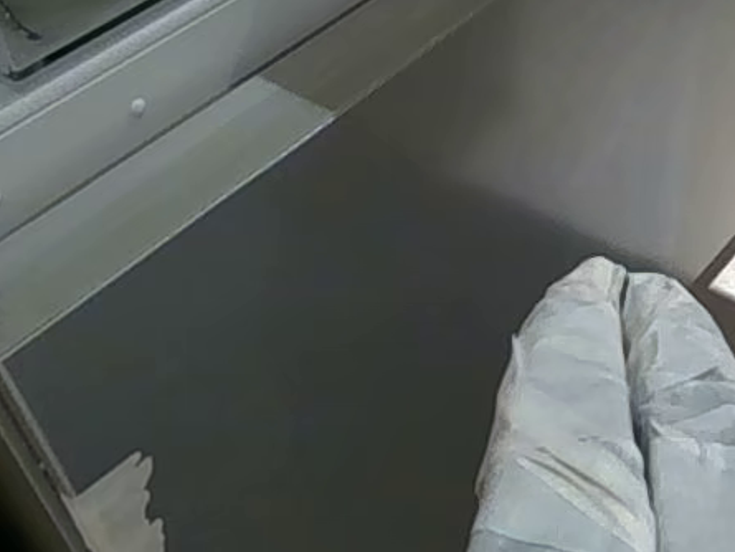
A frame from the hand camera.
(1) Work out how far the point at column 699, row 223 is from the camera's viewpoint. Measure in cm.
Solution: 110.2
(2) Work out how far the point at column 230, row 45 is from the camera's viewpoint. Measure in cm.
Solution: 55.4
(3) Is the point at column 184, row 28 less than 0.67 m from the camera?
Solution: yes
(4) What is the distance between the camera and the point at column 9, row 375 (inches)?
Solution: 17.7
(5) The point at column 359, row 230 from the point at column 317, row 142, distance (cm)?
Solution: 7.3
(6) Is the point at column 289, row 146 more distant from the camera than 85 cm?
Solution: no
